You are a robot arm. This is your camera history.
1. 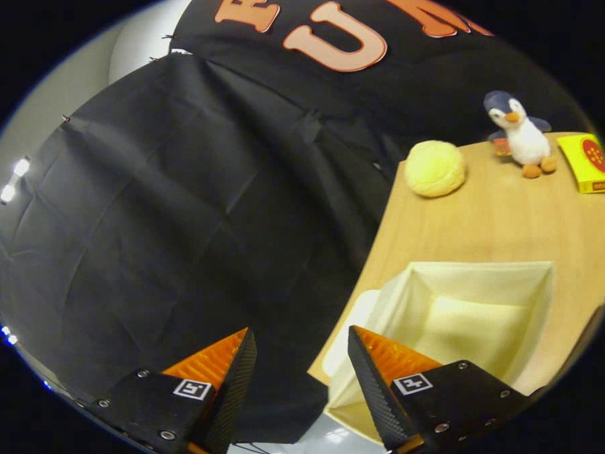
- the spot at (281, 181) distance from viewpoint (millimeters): 816
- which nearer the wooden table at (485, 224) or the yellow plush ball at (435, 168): wooden table
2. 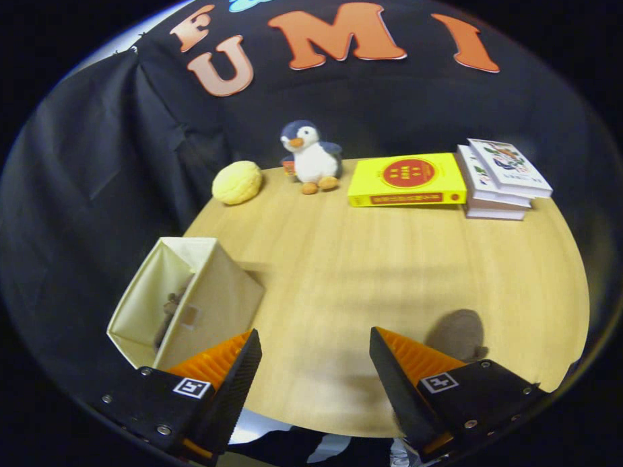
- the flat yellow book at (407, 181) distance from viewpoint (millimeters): 447
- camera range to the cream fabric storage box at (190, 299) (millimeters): 234
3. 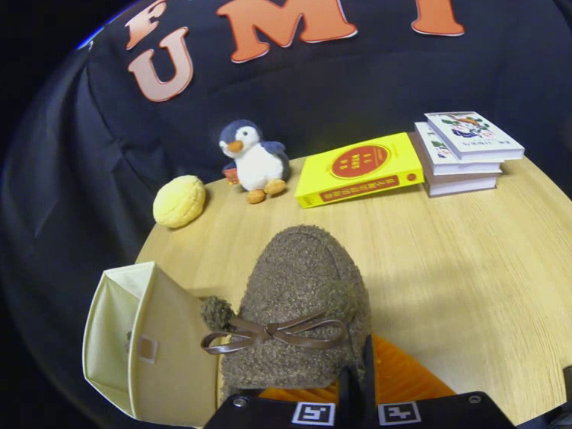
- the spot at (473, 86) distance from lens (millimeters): 474
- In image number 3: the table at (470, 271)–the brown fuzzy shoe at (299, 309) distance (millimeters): 305
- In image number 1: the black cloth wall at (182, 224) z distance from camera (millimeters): 604
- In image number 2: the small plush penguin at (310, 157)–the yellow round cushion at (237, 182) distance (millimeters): 231
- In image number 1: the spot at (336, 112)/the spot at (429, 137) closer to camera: spot at (429, 137)
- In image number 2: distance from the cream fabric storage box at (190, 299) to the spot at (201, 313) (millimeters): 33
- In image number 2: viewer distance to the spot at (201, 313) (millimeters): 250
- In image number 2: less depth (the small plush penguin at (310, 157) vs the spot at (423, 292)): spot at (423, 292)
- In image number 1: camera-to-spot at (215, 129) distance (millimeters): 710
